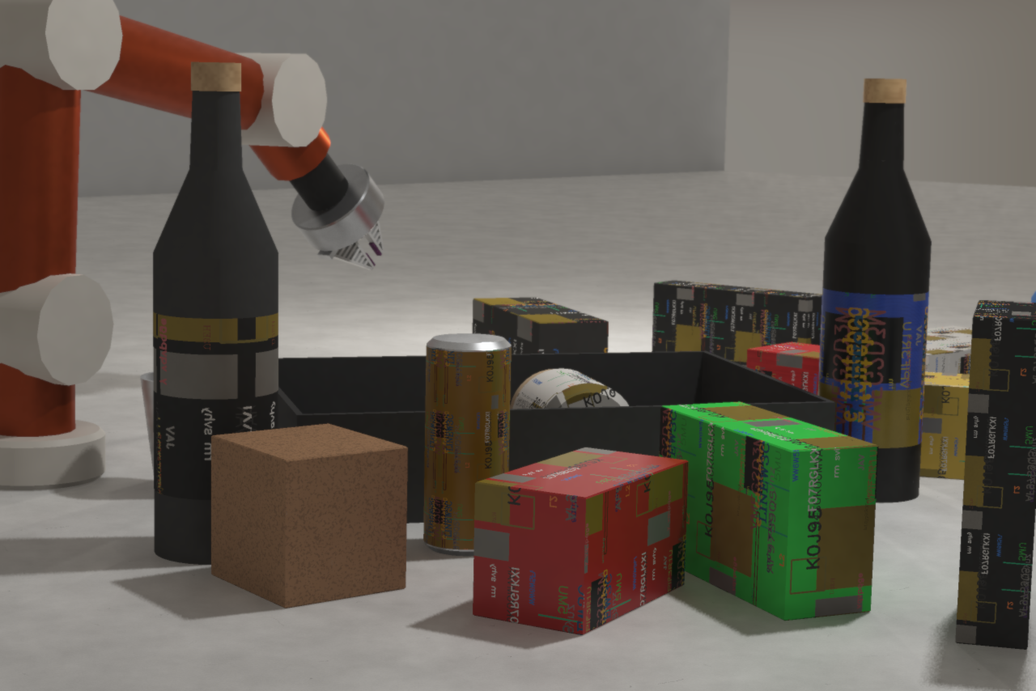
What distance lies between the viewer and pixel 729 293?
1.968m

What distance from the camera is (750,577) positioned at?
1.101 meters

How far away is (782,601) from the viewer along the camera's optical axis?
42.11 inches

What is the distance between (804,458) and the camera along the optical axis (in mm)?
1059

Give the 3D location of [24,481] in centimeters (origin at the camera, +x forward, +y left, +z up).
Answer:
(135.8, 34.8, -9.6)

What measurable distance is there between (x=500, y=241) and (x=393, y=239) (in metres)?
0.198

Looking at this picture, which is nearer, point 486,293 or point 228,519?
point 228,519

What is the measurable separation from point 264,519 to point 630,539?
0.206 meters

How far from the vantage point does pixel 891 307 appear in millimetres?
1361

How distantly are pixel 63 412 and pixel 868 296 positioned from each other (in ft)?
1.907

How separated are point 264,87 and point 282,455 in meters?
0.595

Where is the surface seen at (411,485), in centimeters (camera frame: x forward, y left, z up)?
(128.3, 7.1, -9.3)

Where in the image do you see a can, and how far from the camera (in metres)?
(463, 432), 1.185 metres

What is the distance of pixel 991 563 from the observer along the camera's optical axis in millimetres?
1022

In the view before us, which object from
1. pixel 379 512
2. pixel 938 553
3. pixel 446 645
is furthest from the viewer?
pixel 938 553

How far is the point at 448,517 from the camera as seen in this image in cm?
119.5

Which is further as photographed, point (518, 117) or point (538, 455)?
point (518, 117)

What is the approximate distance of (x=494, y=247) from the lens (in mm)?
3429
